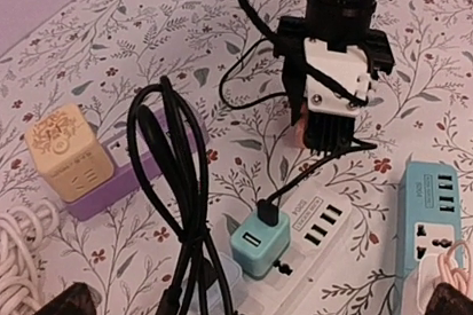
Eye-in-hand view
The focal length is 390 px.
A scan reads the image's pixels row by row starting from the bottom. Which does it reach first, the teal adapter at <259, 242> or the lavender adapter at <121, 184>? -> the teal adapter
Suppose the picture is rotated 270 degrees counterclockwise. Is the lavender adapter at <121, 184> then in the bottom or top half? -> top
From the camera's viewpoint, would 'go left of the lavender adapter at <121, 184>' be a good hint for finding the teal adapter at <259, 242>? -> no
